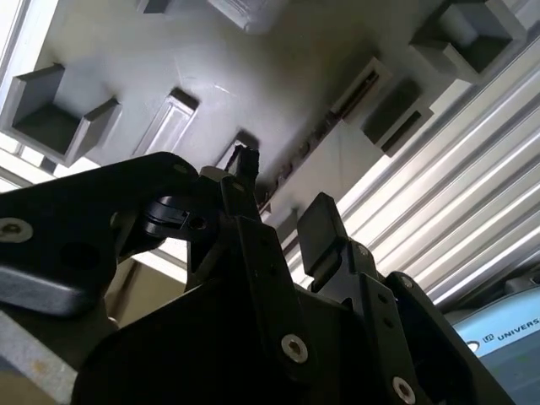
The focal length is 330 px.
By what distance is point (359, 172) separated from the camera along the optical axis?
234 millimetres

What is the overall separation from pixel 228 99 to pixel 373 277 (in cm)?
14.3

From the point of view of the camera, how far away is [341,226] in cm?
13.0

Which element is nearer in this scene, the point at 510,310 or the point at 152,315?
the point at 152,315

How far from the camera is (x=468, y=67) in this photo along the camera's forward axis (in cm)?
16.3

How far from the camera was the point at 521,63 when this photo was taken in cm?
20.7

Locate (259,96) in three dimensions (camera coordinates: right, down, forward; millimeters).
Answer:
(-6, -64, 204)

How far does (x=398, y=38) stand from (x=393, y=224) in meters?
0.14

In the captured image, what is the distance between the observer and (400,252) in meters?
0.28

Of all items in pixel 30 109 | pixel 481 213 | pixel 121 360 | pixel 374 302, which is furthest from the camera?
pixel 481 213

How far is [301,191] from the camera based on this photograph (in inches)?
9.38

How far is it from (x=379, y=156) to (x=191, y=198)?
0.17m

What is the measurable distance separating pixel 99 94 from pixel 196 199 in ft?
0.47

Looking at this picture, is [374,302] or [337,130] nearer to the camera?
[374,302]

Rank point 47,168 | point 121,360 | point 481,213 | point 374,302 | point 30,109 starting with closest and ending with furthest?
point 121,360 → point 374,302 → point 30,109 → point 47,168 → point 481,213

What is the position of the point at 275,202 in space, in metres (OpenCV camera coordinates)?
(0.005, 0.000, 0.241)

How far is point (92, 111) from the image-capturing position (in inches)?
7.09

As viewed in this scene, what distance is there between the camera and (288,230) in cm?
24.8

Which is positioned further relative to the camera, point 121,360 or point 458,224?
point 458,224

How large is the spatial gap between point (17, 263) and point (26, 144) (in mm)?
151

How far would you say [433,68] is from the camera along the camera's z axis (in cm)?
20.0

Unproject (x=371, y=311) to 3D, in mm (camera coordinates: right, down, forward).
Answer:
(26, 27, 83)

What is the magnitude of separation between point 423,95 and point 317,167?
0.261 feet
